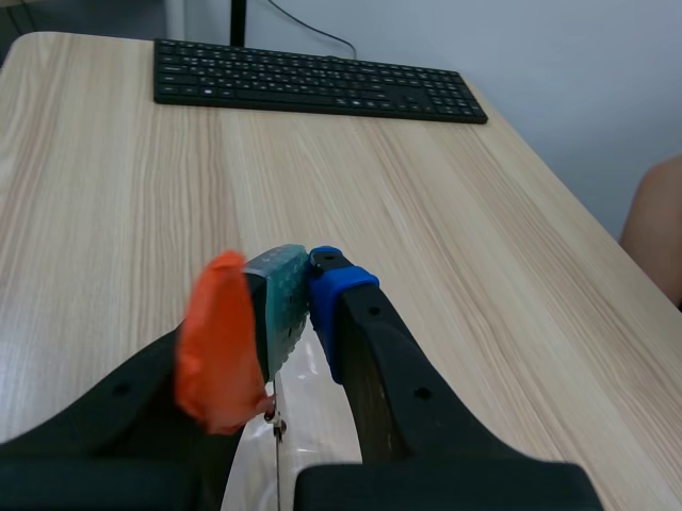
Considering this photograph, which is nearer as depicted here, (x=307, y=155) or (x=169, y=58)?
(x=307, y=155)

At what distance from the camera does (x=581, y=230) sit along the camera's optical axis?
44.9 centimetres

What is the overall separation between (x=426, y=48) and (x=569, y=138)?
10.54 inches

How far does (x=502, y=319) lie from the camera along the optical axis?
0.337 metres

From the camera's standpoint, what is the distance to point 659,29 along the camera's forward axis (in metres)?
0.528

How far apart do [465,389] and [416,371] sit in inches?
9.38

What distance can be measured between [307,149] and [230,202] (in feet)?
0.380

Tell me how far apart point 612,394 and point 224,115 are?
437mm

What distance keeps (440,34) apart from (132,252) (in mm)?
569

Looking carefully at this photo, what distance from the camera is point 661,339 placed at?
1.191ft

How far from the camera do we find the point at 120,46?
489 mm

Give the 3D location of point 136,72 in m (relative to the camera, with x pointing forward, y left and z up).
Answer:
(0.459, 0.235, 0.201)

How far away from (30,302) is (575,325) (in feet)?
1.331

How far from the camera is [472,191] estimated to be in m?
0.451

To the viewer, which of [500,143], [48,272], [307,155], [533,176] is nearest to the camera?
[48,272]

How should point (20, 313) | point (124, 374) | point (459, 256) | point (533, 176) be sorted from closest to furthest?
1. point (124, 374)
2. point (20, 313)
3. point (459, 256)
4. point (533, 176)

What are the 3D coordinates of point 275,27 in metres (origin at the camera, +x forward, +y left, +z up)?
(0.751, 0.131, 0.411)

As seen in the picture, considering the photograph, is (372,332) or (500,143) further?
(500,143)

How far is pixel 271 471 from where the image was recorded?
224mm

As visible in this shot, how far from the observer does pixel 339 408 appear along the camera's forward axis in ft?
0.839

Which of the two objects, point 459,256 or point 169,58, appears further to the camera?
point 169,58

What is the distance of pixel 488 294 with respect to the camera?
353 mm

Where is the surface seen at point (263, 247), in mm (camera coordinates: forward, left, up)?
(332, 67, 5)
